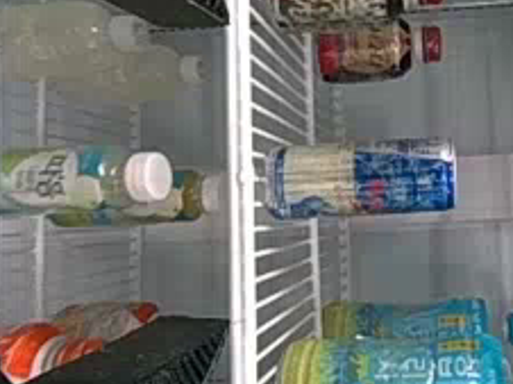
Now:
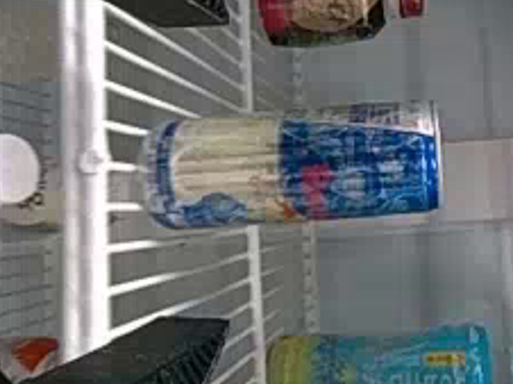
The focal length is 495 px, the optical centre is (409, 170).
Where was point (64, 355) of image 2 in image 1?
[231, 291]
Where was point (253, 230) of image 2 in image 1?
[313, 223]
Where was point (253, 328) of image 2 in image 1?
[312, 295]
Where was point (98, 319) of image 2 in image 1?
[249, 270]
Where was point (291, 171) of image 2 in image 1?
[361, 182]
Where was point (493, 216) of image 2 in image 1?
[495, 216]
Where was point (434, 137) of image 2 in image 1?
[452, 162]
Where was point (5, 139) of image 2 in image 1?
[155, 156]
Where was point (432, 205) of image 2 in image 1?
[449, 206]
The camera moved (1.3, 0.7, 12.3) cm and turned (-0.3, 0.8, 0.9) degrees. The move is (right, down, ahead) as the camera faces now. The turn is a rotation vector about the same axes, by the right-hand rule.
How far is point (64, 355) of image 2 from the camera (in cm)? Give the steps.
Same point in image 1: (231, 291)
Lens distortion: small
With the camera's turn undone = (231, 291) rotated by (0.3, -0.8, -0.9) degrees = (225, 292)
Shift in x = 225 - 64 = 161 px
Pixels from centre = 225 - 409 = -184 px
Depth = (focal length · move right - pixels from centre · move ahead) / shift = (495 · 1.3 - (-184) · 12.3) / 161 = (643.5 - (-2263.2)) / 161 = 2906.7 / 161 = 18.1 cm
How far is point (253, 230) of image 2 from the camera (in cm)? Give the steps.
Same point in image 1: (313, 223)
Lens distortion: small
With the camera's turn undone = (313, 223) rotated by (0.3, -0.8, -0.9) degrees = (307, 222)
Shift in x = 307 - 253 = 54 px
Pixels from centre = 307 - 409 = -102 px
Depth = (focal length · move right - pixels from centre · move ahead) / shift = (495 · 1.3 - (-102) · 12.3) / 54 = (643.5 - (-1254.6)) / 54 = 1898.1 / 54 = 35.1 cm
